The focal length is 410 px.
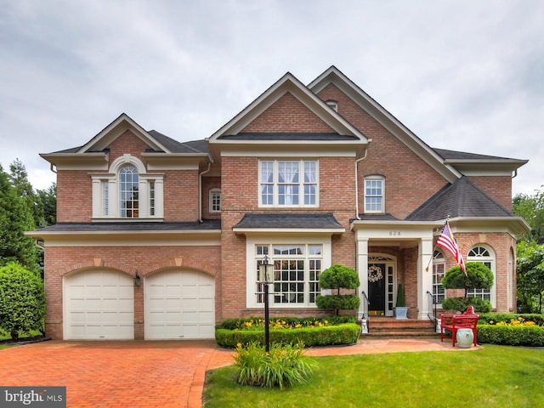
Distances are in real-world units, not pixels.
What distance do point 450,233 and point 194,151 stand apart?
32.1ft

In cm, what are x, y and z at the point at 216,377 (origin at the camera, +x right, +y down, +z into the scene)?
(-117, 366, 866)

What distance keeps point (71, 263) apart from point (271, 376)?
1037 centimetres

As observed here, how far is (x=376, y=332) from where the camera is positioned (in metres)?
13.8

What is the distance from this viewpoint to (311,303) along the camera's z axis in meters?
14.2

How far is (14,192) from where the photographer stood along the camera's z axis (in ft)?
90.9

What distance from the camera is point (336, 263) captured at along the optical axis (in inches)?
569

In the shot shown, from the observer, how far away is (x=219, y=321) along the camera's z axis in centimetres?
1499

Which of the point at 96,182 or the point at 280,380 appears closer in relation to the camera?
the point at 280,380

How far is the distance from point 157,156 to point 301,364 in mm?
10443

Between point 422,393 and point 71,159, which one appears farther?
point 71,159

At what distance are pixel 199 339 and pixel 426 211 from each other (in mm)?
10114

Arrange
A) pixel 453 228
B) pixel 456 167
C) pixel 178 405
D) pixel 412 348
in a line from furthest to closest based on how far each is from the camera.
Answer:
1. pixel 456 167
2. pixel 453 228
3. pixel 412 348
4. pixel 178 405

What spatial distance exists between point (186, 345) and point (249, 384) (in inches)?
237

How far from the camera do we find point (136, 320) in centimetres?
1505

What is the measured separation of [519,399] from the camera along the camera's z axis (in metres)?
7.67

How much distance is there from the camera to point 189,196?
16.2 metres

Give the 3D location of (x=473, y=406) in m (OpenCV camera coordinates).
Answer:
(3.60, 3.62, 7.34)

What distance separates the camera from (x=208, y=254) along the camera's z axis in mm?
15180

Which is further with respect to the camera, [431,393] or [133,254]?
[133,254]

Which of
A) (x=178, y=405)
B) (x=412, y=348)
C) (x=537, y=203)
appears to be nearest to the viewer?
(x=178, y=405)

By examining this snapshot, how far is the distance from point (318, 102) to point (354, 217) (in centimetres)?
437

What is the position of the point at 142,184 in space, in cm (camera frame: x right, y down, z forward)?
(-512, -76, 1623)
